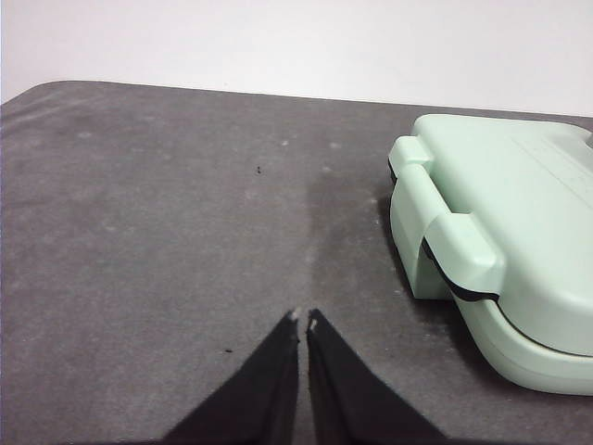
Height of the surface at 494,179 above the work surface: 8.8 centimetres
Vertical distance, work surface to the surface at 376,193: 0.0 centimetres
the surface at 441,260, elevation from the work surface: 6.4 centimetres
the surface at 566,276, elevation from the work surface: 8.7 centimetres
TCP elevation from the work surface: 11.6 centimetres
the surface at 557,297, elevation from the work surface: 8.3 centimetres
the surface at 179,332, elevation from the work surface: 0.0 centimetres
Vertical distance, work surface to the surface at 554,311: 7.7 centimetres
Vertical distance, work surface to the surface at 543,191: 8.9 centimetres
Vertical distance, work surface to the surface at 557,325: 7.0 centimetres
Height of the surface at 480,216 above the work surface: 8.2 centimetres
